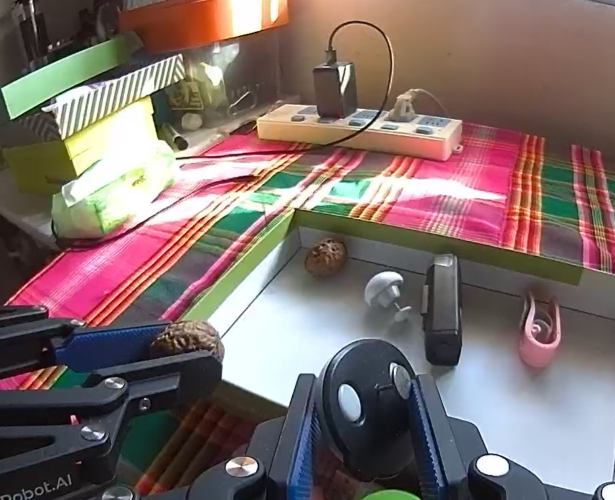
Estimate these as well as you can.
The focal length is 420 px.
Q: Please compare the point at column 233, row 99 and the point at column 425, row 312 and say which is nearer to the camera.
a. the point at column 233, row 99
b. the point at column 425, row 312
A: b
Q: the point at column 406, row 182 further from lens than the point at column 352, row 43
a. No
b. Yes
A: a
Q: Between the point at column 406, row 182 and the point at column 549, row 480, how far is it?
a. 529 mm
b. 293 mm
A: b
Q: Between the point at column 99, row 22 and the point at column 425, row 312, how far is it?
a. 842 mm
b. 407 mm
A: a
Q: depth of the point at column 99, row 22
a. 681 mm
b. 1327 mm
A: a
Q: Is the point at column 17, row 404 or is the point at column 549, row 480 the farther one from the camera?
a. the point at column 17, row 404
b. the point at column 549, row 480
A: b
